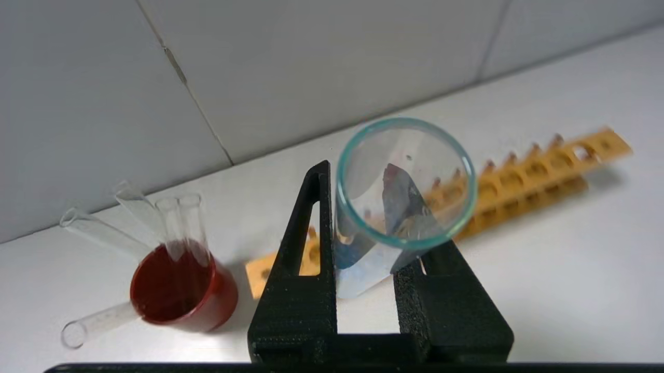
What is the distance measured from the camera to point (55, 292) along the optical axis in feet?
1.37

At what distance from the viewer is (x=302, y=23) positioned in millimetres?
352

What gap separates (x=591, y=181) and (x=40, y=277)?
723 mm

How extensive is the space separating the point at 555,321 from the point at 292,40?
0.41 meters

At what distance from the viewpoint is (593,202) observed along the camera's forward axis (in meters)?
0.41

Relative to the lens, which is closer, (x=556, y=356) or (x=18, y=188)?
(x=556, y=356)

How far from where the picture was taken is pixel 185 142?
0.43 meters

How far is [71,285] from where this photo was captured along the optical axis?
420 millimetres

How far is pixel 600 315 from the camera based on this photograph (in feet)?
1.14

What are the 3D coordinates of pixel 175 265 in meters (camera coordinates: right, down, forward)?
(-0.162, 0.086, 0.353)

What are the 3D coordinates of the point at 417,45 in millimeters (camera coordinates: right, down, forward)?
(114, -177, 427)

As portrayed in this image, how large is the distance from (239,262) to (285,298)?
0.36 meters

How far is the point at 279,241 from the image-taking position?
1.387ft

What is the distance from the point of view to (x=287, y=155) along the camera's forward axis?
0.49 metres

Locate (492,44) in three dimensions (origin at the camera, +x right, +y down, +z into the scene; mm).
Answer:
(232, -197, 470)

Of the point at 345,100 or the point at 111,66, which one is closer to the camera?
the point at 111,66

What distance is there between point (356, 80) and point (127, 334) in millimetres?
414

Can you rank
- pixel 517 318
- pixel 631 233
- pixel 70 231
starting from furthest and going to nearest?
1. pixel 70 231
2. pixel 631 233
3. pixel 517 318

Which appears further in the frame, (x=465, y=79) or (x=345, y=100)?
(x=465, y=79)

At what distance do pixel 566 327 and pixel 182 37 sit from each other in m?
0.49

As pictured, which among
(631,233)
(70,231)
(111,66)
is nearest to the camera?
(111,66)

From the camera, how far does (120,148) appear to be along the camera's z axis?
15.77 inches

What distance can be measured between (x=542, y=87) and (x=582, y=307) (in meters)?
0.33
